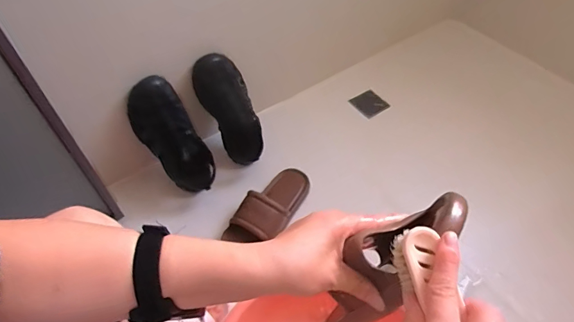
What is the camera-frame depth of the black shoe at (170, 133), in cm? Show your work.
Edge pixels: (137, 82), (200, 191)
True size across the view ≈ 29.1 cm
Apparent size = sqrt((200 - 137)^2 + (191 - 82)^2) = 126 px
Focal length ≈ 380 px
Depth = focal length * true size / apparent size = 380 * 29.1 / 126 = 87.8 cm
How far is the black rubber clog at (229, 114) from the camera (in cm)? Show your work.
Edge pixels: (204, 55), (257, 160)
True size across the view ≈ 29.0 cm
Apparent size = sqrt((257 - 204)^2 + (160 - 55)^2) = 118 px
Depth = focal length * true size / apparent size = 380 * 29.0 / 118 = 93.4 cm
